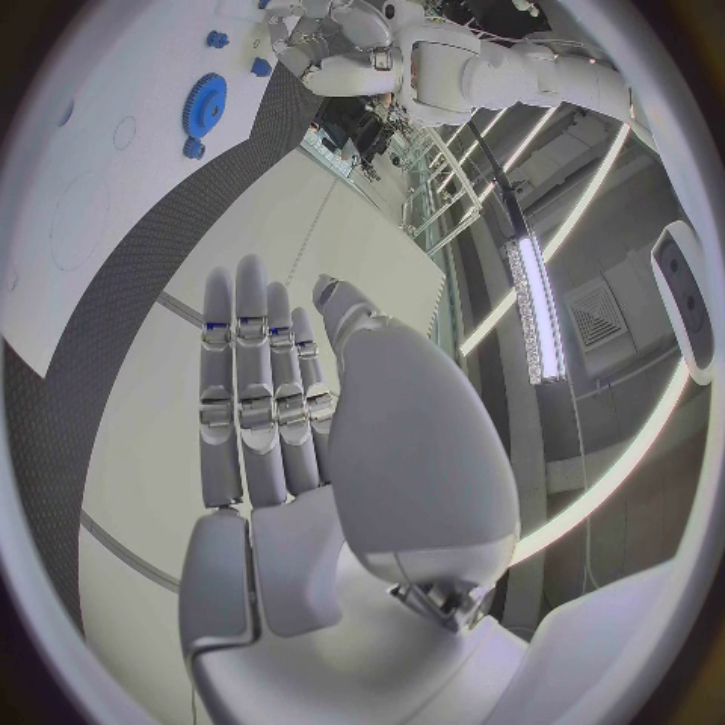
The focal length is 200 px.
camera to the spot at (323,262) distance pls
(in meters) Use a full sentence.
From where the picture was taken, the spot at (323,262) is about 1.147m away.
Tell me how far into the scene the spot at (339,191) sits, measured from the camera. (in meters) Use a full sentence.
The image puts the spot at (339,191) at a depth of 1.069m.
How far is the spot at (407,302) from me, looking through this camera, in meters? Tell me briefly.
Measured from the camera, the spot at (407,302) is 1.312m away.
